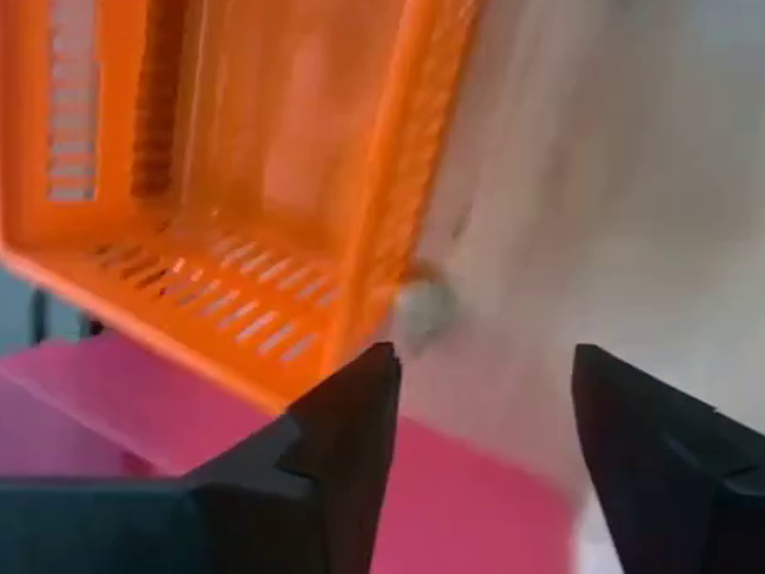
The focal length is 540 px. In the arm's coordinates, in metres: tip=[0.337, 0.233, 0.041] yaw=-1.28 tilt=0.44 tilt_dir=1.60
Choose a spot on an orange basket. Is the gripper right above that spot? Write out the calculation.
Orange basket: at (218, 105)
Where the gripper would land: (545, 314)
Error right in the image ≈ -0.104 m
Error up in the image ≈ 0.058 m
Image right, in the arm's axes = (cos(yaw), sin(yaw)) = (cos(-1.28), sin(-1.28)) = (0.287, -0.958)
Image up, in the arm's axes = (-sin(yaw), cos(yaw)) = (0.958, 0.287)
Move = error right · image right + error up · image up = -0.104 · (0.287, -0.958) + 0.058 · (0.958, 0.287) = (0.026, 0.116) m
Target = tip + move = (0.337, 0.233) + (0.026, 0.116) = (0.363, 0.349) m
Length of the move = √(0.026² + 0.116²) = 0.119 m
Lined up (within 0.02 m)? 0.119 ≥ 0.02, so no
